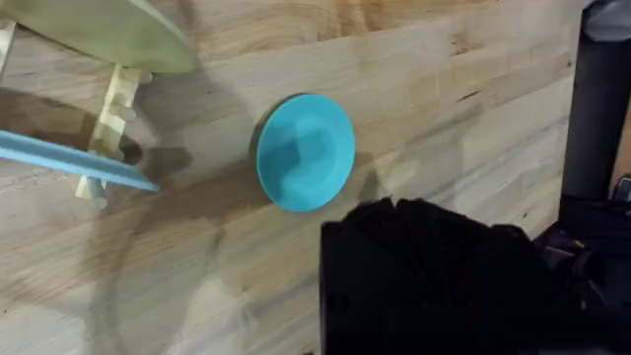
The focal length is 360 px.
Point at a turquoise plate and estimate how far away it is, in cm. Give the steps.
Position in the image: (306, 149)
Endpoints: (305, 94), (305, 211)
Size in the image = 211 - 94 = 117 px
True size ≈ 11.4 cm
Distance = focal length · true size / size in the image = 360 · 11.4 / 117 = 35.1 cm
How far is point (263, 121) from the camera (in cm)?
31.9
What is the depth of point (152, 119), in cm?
26.6
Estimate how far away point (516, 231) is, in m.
0.162
